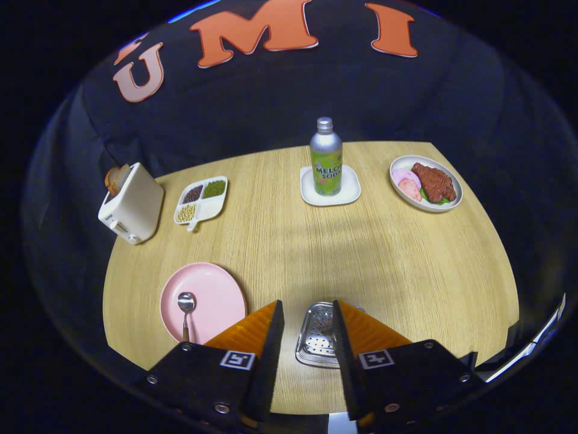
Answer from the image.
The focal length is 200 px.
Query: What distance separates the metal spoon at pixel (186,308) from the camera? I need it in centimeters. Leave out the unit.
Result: 31.0
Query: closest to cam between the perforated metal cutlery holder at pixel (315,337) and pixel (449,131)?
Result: perforated metal cutlery holder at pixel (315,337)
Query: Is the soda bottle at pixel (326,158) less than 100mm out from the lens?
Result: no
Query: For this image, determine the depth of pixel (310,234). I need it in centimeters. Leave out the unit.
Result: 38.9
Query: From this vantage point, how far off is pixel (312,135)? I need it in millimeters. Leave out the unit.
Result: 635
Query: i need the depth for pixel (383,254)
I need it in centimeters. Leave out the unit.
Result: 32.7
